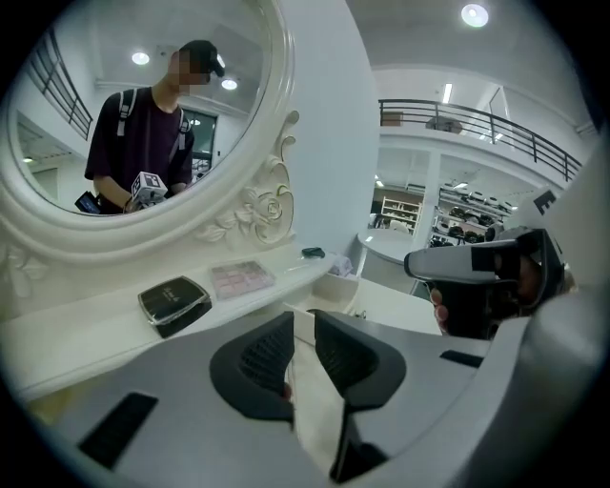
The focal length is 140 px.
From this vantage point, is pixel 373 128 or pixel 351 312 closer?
pixel 351 312

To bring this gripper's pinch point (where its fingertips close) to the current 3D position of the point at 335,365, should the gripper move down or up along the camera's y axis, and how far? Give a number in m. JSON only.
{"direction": "down", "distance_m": 0.025}

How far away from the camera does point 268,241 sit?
12.64 inches

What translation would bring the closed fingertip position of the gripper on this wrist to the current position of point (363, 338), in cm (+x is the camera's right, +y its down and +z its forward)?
(2.2, -0.5, -4.8)

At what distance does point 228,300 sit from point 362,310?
0.912ft

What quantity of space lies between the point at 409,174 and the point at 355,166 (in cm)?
344.2

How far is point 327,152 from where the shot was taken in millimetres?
489

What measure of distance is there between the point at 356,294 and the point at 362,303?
0.13m

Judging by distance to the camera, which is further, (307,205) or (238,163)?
(307,205)

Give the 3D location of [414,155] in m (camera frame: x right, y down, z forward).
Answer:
(2.560, -2.019, 2.593)

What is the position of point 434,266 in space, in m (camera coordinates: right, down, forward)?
(0.114, 0.021, 0.101)

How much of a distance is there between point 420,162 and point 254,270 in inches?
164.43

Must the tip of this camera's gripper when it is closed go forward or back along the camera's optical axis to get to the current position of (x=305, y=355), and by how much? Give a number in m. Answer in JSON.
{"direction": "forward", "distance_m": 0.075}

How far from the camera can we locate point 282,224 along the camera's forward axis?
0.35 metres

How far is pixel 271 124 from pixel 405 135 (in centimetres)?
378.7

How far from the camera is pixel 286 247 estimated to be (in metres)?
0.37

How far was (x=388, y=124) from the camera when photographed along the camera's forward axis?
258.2 centimetres

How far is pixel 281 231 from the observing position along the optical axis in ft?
1.15

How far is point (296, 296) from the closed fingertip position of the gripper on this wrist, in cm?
17.1

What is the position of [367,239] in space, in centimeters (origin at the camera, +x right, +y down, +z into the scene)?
(47.4, -2.0, 103.2)

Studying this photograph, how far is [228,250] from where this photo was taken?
249mm

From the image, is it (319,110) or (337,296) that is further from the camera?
(319,110)

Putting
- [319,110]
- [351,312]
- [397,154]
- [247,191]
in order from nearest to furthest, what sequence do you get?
[351,312]
[247,191]
[319,110]
[397,154]

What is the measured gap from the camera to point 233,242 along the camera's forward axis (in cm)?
25.5

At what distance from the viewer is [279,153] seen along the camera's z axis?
28.0 cm

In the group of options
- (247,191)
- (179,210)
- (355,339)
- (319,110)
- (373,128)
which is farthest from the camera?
(373,128)

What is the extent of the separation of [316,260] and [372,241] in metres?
0.83
